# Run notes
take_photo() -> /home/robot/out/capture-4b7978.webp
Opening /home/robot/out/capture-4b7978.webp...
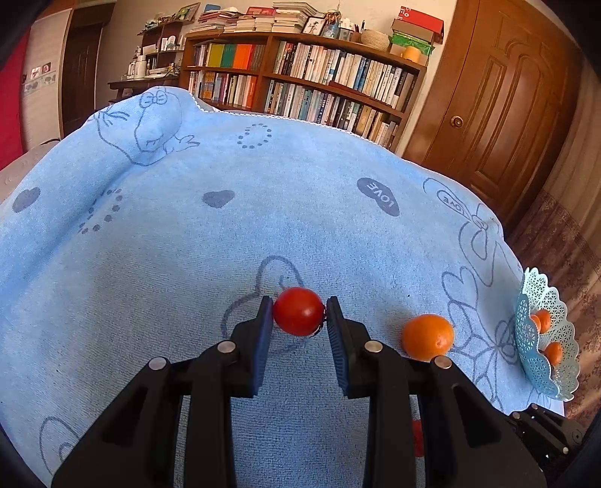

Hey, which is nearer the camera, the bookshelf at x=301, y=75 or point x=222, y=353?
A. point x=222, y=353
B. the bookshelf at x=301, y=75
A.
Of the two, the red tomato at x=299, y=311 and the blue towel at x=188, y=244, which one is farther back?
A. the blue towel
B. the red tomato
A.
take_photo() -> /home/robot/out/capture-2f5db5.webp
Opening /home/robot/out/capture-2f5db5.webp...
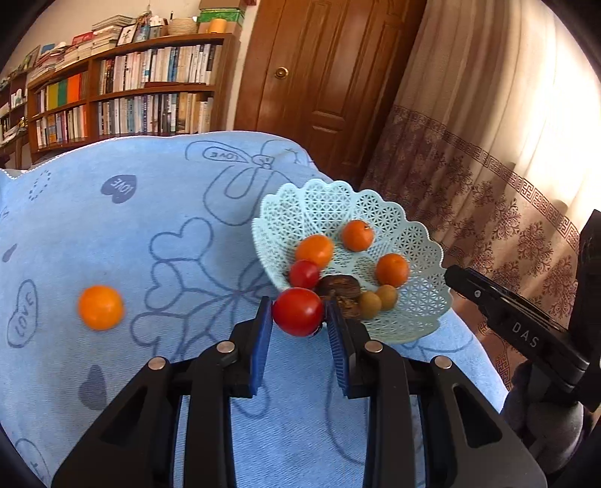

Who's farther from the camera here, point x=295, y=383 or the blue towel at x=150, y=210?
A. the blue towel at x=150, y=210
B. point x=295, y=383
A.
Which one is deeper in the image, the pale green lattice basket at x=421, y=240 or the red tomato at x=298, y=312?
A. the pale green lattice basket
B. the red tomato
A.
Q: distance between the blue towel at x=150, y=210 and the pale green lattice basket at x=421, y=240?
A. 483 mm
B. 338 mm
B.
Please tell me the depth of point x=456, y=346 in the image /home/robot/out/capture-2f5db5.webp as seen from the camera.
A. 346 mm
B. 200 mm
B.
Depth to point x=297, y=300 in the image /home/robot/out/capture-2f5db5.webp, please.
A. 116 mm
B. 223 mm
A.
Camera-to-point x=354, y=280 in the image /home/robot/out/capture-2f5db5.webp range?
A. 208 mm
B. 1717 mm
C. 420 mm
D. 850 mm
A.
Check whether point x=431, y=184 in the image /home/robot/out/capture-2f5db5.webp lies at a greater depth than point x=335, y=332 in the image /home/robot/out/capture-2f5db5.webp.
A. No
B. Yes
B.
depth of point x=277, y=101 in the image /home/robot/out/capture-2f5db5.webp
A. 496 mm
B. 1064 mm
B.
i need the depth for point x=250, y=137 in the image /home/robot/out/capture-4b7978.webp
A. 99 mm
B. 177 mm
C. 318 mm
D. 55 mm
C.
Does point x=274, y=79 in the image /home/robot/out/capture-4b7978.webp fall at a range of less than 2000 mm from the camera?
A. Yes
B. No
A.
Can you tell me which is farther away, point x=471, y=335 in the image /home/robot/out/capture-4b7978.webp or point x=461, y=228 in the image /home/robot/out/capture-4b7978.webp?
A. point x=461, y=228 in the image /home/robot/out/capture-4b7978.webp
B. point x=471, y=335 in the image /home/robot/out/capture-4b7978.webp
A.
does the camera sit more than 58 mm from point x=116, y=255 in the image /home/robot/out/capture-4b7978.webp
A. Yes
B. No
A.
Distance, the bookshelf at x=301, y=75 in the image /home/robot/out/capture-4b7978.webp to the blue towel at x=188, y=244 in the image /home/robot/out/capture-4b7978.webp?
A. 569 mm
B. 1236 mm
B.
